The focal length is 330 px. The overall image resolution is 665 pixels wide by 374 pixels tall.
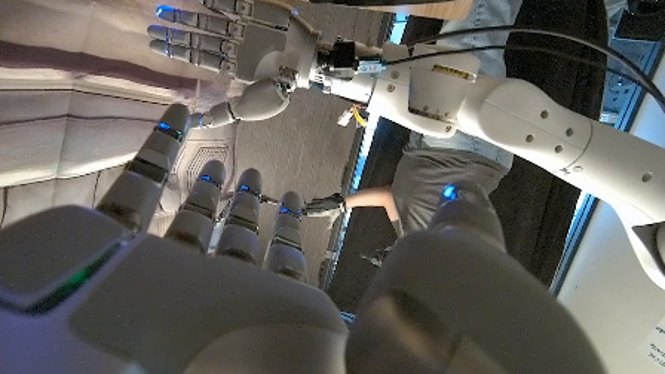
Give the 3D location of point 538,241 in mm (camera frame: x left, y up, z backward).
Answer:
(-1181, -290, -2150)

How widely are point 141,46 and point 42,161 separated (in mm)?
281

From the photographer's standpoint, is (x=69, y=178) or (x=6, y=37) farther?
(x=69, y=178)

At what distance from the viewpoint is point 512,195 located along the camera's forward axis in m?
2.06

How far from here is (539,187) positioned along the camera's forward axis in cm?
204.7

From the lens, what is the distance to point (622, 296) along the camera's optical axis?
1.97 metres

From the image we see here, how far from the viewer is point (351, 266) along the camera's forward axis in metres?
2.44

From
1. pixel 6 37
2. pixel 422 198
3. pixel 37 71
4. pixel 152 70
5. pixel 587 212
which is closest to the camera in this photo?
pixel 6 37

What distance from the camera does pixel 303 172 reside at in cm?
242.9

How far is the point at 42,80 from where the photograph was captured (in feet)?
1.54

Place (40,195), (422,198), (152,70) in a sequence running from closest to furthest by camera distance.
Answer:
(40,195) < (152,70) < (422,198)

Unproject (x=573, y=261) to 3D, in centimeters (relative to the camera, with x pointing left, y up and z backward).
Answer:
(-148.9, -43.2, -234.4)

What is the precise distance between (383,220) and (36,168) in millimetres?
2007

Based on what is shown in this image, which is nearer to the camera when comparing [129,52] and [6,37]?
[6,37]

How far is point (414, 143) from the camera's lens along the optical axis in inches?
53.71

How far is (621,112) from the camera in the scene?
2318 millimetres

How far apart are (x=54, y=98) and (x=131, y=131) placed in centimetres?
19.1

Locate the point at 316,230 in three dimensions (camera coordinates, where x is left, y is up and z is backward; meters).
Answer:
(0.134, -0.298, -2.456)

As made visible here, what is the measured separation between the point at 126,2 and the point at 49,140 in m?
0.28

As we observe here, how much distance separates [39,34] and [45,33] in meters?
0.01

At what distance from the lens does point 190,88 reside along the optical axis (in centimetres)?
82.2

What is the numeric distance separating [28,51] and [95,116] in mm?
182
